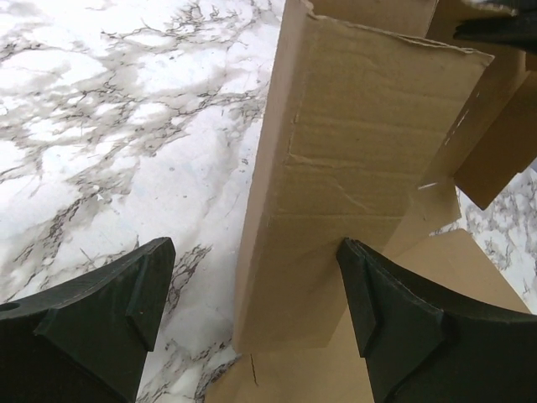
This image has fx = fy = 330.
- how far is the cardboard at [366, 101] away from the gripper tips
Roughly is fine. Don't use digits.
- Eight centimetres
